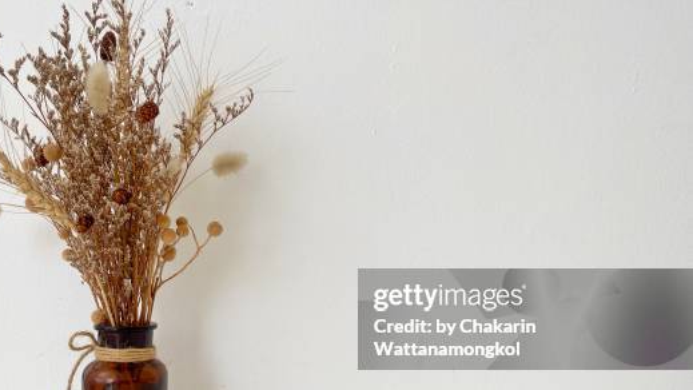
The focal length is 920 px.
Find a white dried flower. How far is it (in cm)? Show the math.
Position in the image: (98, 88)
Endpoints: (96, 62), (99, 114)
Apparent span = sqrt((99 - 96)^2 + (114 - 62)^2) = 52 px
True span ≈ 4.1 cm
Distance = focal length * true span / apparent span = 920 * 4.1 / 52 = 72.5 cm
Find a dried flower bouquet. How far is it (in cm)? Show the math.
Position in the image: (106, 150)
Endpoints: (82, 16), (143, 323)
Apparent span = sqrt((143 - 82)^2 + (323 - 16)^2) = 313 px
True span ≈ 25.4 cm
Distance = focal length * true span / apparent span = 920 * 25.4 / 313 = 74.7 cm
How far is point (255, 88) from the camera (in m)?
0.85
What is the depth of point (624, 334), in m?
0.87
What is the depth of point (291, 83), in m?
0.85
